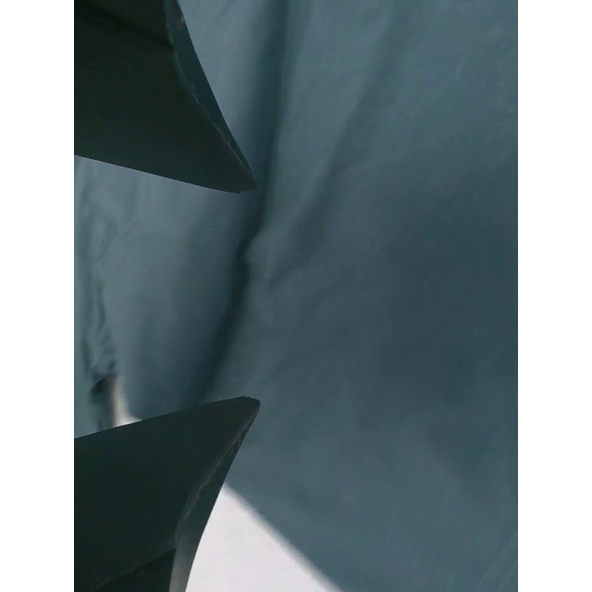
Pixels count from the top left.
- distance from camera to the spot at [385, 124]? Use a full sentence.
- The depth at the spot at [385, 124] is 0.202 m.
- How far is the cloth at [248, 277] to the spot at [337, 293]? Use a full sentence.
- As the crow flies, the cloth at [248, 277] to the spot at [337, 293] is 0.064 m.
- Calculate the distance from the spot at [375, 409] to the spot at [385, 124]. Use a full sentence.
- Measured in 3D, the distance from the spot at [375, 409] to the spot at [385, 124] is 0.156 m.
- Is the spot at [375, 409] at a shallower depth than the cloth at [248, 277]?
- Yes.
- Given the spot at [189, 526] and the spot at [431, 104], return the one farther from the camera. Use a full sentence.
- In this photo, of the spot at [189, 526] and the spot at [431, 104], the more distant one is the spot at [431, 104].
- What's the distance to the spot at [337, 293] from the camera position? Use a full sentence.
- In camera coordinates, the spot at [337, 293] has a depth of 0.203 m.
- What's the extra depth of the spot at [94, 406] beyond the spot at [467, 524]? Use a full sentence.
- Measured from the camera, the spot at [94, 406] sits behind the spot at [467, 524] by 0.144 m.
